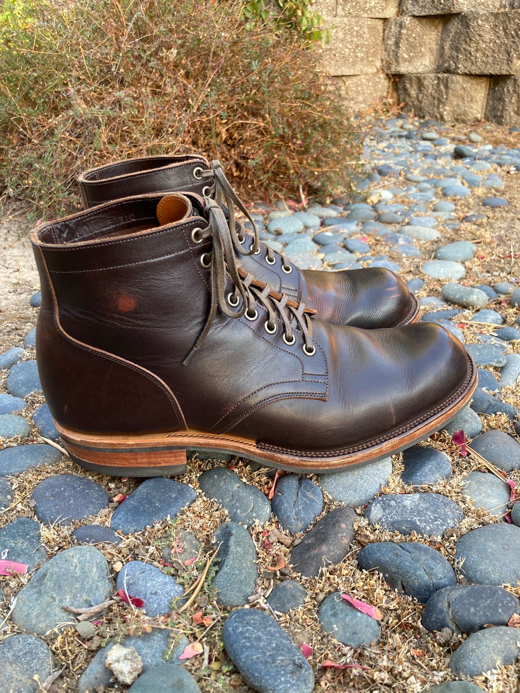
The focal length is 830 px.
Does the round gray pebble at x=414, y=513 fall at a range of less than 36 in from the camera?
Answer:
yes
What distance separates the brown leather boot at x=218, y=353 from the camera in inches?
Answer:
22.4
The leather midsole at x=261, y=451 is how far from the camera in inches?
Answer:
23.5
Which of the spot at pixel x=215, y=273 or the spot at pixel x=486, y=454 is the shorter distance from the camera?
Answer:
spot at pixel x=215, y=273
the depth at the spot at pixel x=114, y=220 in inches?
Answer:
22.8
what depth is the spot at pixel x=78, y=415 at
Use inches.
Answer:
23.0
